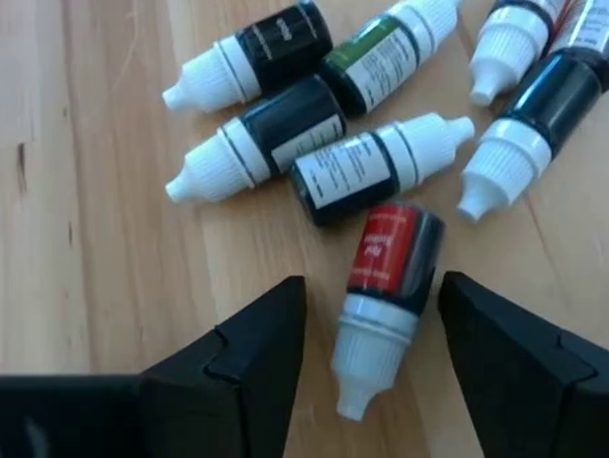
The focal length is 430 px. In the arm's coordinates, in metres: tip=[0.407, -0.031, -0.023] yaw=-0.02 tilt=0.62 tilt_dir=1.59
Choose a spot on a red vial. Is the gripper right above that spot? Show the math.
Red vial: pixel (387, 278)
Going straight down, the gripper lands at: (377, 297)
Gap right in the image ≈ 0.000 m
Gap up in the image ≈ 0.001 m
Image right, in the arm's axes = (cos(yaw), sin(yaw)) = (cos(-0.02), sin(-0.02)) = (1.000, -0.020)
Image up, in the arm's axes = (-sin(yaw), cos(yaw)) = (0.020, 1.000)
Move = gap right × image right + gap up × image up = 0.000 × (1.000, -0.020) + 0.001 × (0.020, 1.000) = (0.000, 0.001) m
Goal = tip + move = (0.407, -0.031) + (0.000, 0.001) = (0.407, -0.030) m
Distance to move = √(0.000² + 0.001²) = 0.001 m
Lined up (within 0.02 m)? 0.001 < 0.02, so yes
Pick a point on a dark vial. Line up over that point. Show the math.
Dark vial: pixel (375, 167)
Going straight down, the gripper lands at: (377, 297)
Gap right in the image ≈ -0.002 m
Gap up in the image ≈ 0.026 m
Image right, in the arm's axes = (cos(yaw), sin(yaw)) = (cos(-0.02), sin(-0.02)) = (1.000, -0.020)
Image up, in the arm's axes = (-sin(yaw), cos(yaw)) = (0.020, 1.000)
Move = gap right × image right + gap up × image up = -0.002 × (1.000, -0.020) + 0.026 × (0.020, 1.000) = (-0.001, 0.026) m
Goal = tip + move = (0.407, -0.031) + (-0.001, 0.026) = (0.406, -0.005) m
Distance to move = √((-0.001)² + 0.026²) = 0.026 m
Lined up to begin with (within 0.02 m)? 0.026 ≥ 0.02, so no
